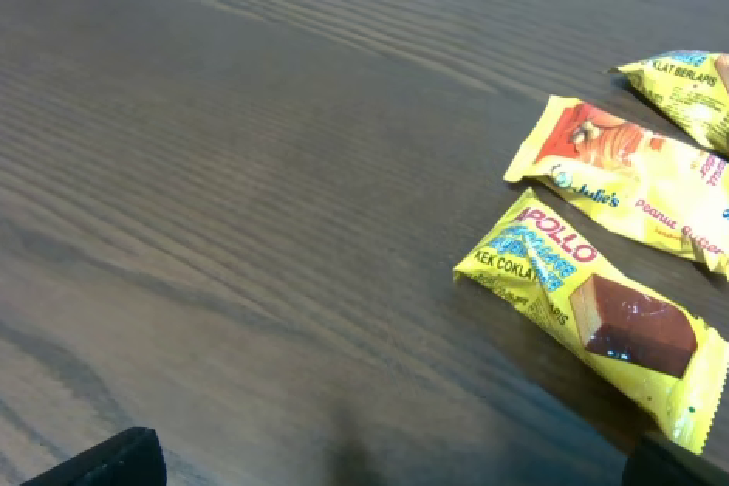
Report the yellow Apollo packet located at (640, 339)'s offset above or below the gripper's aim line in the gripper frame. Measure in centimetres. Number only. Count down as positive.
+3

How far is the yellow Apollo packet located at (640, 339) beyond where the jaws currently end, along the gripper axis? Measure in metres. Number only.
0.08

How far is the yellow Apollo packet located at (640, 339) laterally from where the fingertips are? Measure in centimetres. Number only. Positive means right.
+9

